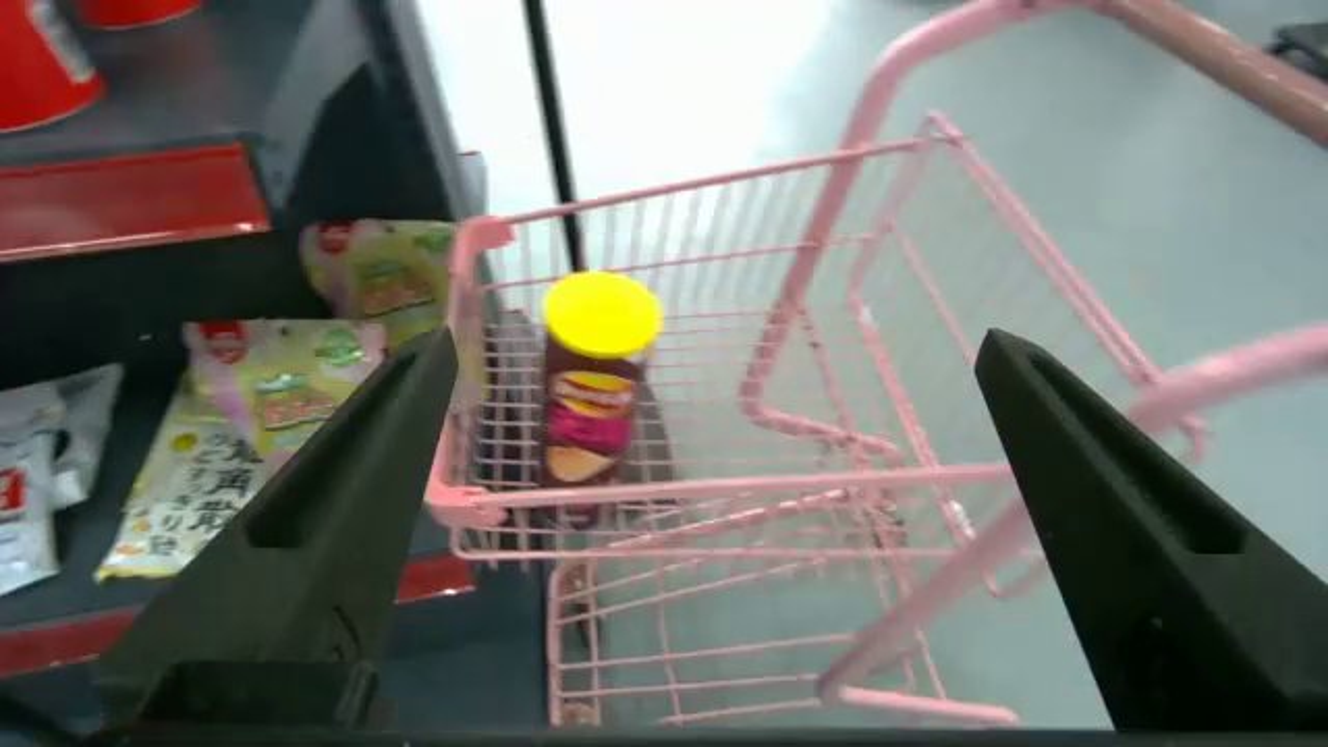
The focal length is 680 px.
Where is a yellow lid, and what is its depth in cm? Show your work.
Pixel: (602, 310)
Endpoints: (544, 315), (660, 315)
Size in pixels = 660 - 544 = 116 px
True size ~ 6.8 cm
Distance from the camera = focal length * true size / size in pixels = 680 * 6.8 / 116 = 39.9 cm
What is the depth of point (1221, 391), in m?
0.345
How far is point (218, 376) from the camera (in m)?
0.574
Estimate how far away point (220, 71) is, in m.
0.365
